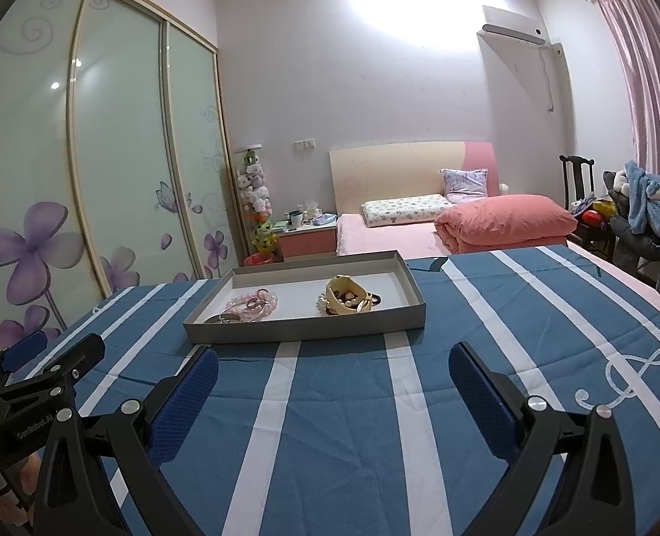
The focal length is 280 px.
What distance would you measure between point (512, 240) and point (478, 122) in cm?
156.5

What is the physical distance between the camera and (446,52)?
5.818 ft

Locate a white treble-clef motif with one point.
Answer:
(623, 380)

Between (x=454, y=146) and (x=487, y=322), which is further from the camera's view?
(x=454, y=146)

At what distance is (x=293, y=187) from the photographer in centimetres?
230.7

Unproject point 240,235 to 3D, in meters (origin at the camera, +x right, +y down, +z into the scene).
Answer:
(-0.807, -0.286, 2.399)

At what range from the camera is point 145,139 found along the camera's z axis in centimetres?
117.1

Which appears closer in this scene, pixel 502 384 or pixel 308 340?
pixel 502 384

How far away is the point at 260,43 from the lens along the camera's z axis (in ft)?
6.041

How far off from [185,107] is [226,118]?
63.7cm

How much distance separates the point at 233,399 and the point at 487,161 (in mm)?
2553

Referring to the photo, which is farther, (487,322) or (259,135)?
(259,135)

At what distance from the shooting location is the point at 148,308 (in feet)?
1.606

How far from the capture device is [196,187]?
1.709m

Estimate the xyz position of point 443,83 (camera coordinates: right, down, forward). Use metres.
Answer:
(0.992, -1.619, 1.897)

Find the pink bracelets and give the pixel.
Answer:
(256,303)

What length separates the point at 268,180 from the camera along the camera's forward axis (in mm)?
2295

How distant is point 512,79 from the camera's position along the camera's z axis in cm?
178.0

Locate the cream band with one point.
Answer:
(348, 294)

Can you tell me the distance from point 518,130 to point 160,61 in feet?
9.842
